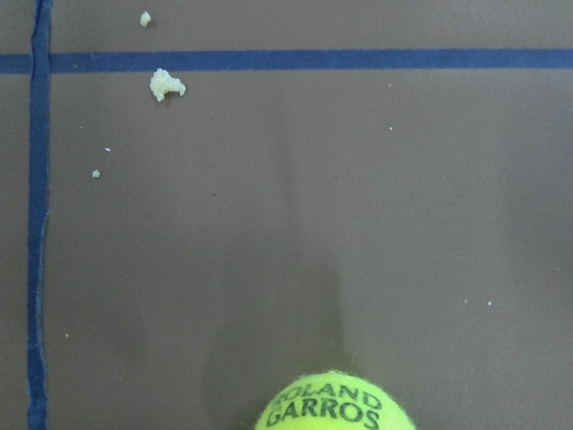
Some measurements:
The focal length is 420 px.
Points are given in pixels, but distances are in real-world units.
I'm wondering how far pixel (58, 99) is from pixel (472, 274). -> ~0.220 m
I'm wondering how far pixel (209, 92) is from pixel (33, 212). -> ~0.104 m
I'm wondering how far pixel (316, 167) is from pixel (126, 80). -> ~0.103 m
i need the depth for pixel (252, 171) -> ~0.204 m
